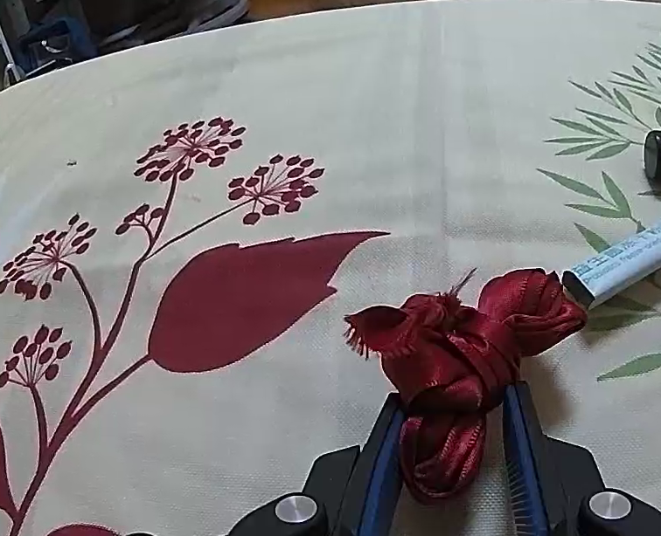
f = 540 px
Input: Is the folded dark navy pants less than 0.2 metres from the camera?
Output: can't see any folded dark navy pants
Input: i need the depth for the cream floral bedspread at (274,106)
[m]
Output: 0.264 metres
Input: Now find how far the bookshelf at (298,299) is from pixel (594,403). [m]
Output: no bookshelf visible
